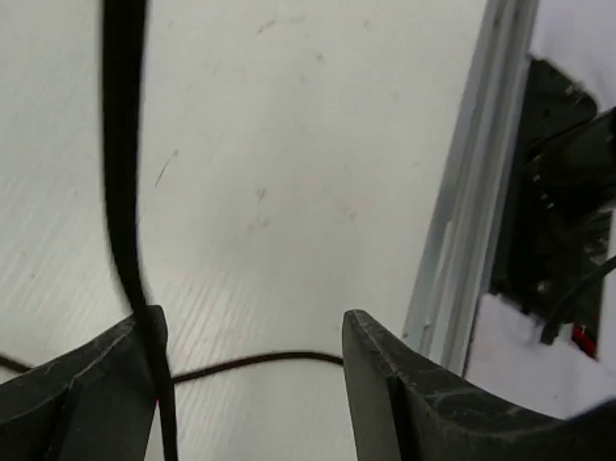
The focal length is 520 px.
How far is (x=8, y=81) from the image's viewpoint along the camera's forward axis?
0.696 feet

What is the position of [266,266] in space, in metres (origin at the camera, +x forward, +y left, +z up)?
(0.248, 0.020, -0.018)

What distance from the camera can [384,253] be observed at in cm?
28.5

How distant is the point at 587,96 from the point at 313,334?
0.993 feet

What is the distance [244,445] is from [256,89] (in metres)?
0.176

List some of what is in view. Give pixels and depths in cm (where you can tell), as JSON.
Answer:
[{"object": "metal rail", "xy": [464, 232], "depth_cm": 32.2}, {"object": "cable", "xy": [123, 140]}]

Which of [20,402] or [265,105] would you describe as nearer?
[20,402]

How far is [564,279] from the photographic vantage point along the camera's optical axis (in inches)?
13.81

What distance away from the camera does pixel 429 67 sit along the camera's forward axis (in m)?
0.340

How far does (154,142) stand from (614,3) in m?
0.436

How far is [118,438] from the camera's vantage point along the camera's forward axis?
10.3cm

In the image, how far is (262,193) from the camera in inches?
10.15

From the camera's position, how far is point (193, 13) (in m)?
0.265

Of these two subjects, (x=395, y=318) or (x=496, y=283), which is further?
(x=496, y=283)

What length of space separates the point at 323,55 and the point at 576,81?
22.6cm

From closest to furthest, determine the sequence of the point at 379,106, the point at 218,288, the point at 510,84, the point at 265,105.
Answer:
the point at 218,288 < the point at 265,105 < the point at 379,106 < the point at 510,84

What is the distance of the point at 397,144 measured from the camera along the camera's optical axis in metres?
0.310

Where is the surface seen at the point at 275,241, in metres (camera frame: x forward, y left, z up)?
(0.254, 0.016, -0.006)
